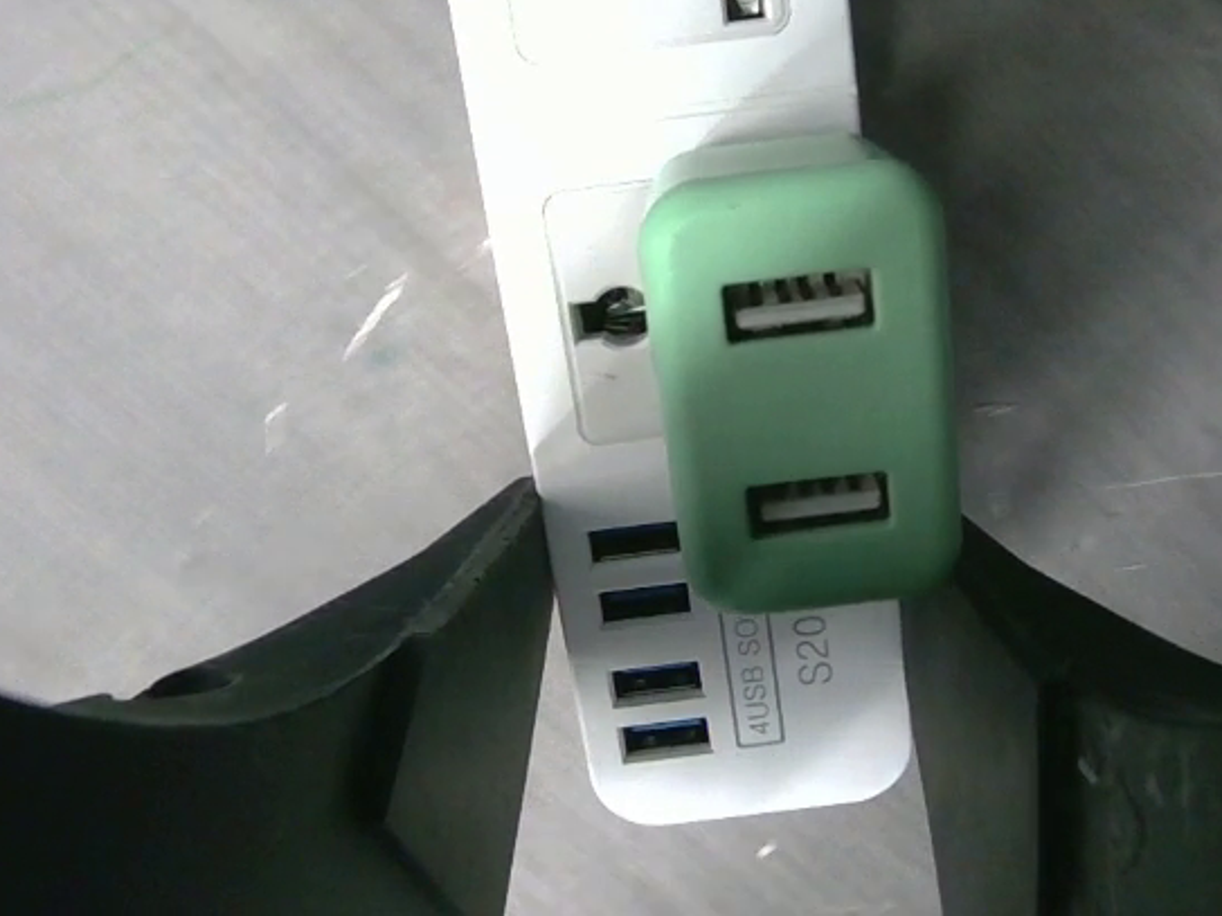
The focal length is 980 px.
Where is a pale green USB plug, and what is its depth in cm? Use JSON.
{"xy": [791, 230], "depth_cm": 8.3}
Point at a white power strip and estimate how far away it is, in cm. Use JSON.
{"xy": [651, 21], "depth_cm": 11.8}
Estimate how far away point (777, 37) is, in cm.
11.9
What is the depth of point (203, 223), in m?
0.155
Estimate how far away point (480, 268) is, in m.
0.156
